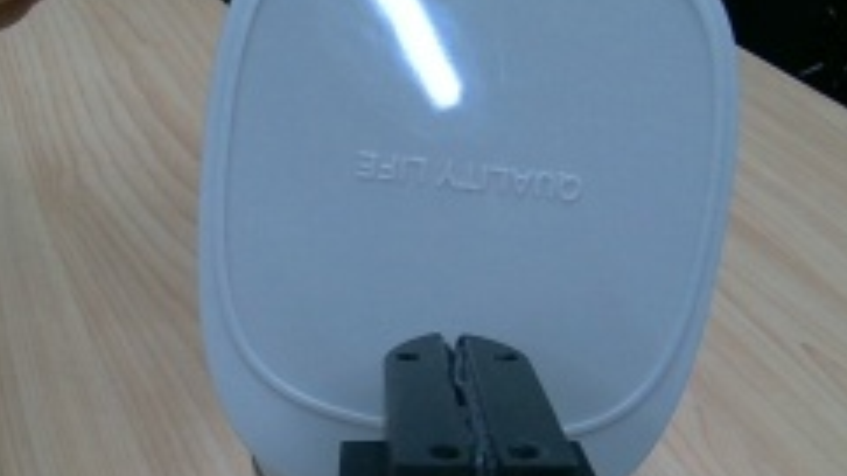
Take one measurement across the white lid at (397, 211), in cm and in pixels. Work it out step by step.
Actual span ≈ 7.8 cm
Edge pixels: (204, 211), (726, 211)
Span in pixels = 726 - 204 = 522 px
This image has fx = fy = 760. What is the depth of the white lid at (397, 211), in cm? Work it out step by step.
Depth = focal length × actual span / span in pixels = 760 × 7.8 / 522 = 11.4 cm
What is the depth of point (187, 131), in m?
0.372
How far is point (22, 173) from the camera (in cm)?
34.1
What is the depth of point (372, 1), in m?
0.108
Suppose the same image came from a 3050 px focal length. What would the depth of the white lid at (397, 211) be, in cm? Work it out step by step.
Depth = focal length × actual span / span in pixels = 3050 × 7.8 / 522 = 45.6 cm
